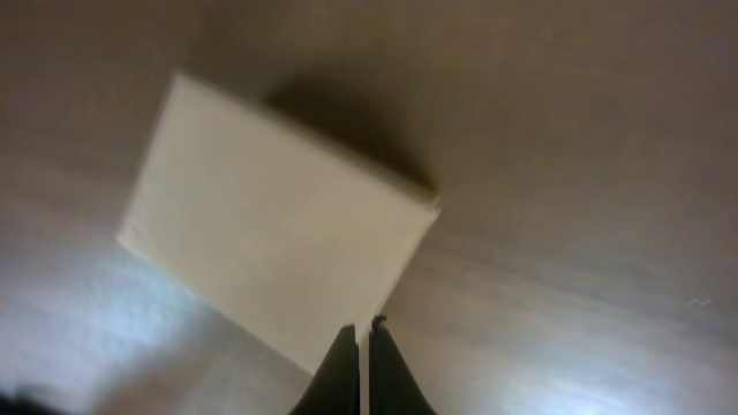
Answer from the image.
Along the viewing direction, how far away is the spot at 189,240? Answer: about 25.8cm
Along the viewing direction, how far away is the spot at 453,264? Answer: about 32.6cm
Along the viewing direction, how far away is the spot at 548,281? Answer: about 30.7cm
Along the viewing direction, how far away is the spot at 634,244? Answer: about 29.0cm
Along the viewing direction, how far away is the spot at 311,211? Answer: about 24.1cm
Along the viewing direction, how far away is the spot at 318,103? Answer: about 34.6cm
